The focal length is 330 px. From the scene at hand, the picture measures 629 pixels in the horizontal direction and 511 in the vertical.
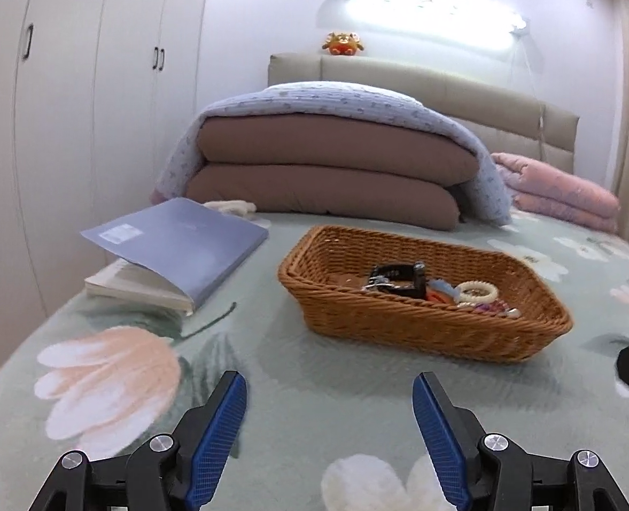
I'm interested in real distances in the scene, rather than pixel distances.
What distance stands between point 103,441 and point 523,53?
2.423 m

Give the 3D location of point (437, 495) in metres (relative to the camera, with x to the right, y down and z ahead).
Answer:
(0.075, 0.146, 0.154)

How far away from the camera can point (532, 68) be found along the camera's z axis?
1508 millimetres

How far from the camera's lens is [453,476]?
0.064 meters

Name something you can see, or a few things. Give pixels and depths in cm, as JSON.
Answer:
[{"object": "bedspread", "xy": [339, 407], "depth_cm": 22.7}]

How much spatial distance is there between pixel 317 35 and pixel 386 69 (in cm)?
49.2

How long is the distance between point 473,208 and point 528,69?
62.63 inches

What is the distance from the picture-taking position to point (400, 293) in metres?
0.307

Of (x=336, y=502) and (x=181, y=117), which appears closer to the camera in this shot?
(x=336, y=502)

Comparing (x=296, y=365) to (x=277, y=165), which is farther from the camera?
(x=277, y=165)

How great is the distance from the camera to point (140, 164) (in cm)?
139.1

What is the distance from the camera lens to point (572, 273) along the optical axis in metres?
0.532

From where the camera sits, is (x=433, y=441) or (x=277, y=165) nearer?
(x=433, y=441)

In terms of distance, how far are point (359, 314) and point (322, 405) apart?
0.084m

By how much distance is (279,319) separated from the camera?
332mm

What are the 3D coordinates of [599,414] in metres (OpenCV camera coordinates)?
(0.270, 0.142, 0.196)

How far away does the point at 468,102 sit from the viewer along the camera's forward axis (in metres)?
1.520

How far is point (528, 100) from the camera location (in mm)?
1476
